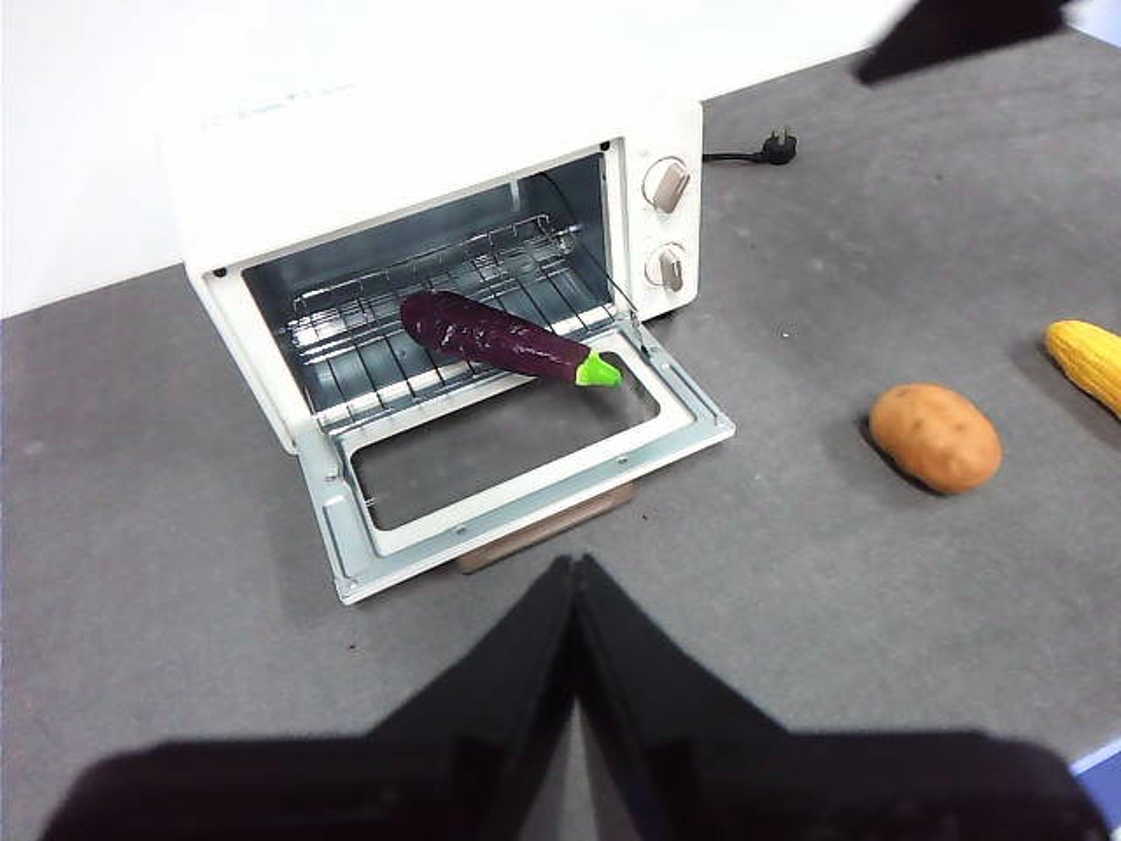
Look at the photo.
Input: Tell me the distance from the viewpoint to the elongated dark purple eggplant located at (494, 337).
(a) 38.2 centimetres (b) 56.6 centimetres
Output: (b)
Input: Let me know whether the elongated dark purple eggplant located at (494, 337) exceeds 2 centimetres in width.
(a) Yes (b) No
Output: (a)
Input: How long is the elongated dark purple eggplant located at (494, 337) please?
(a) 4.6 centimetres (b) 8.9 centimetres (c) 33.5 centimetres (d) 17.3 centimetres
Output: (d)
